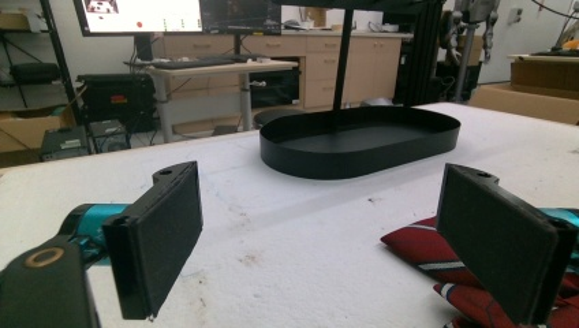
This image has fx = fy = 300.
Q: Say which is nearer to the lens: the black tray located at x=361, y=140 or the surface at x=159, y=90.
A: the black tray located at x=361, y=140
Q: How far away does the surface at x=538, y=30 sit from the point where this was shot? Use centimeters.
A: 426.5 centimeters
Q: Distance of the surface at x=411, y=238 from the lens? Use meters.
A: 0.198 meters
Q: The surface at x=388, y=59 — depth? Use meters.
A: 3.545 meters
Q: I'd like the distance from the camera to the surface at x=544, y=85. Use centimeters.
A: 171.6 centimeters
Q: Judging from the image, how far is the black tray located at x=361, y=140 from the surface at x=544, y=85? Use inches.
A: 76.5 inches
